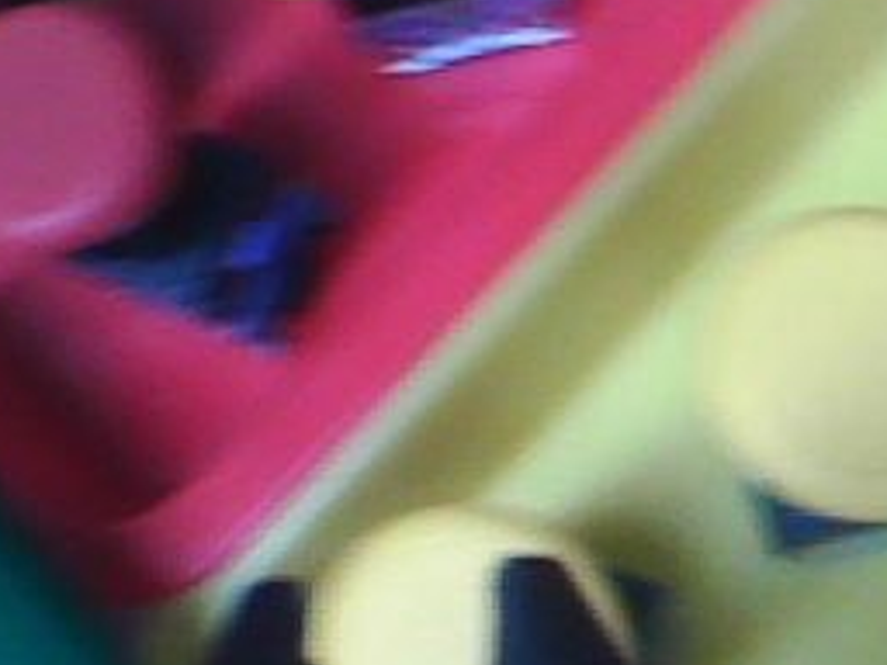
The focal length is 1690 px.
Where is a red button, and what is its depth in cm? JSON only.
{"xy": [57, 147], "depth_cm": 23.3}
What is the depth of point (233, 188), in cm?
26.9
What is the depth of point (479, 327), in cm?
27.6
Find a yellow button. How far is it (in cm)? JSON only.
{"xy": [871, 379], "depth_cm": 19.7}
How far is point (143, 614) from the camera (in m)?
0.261
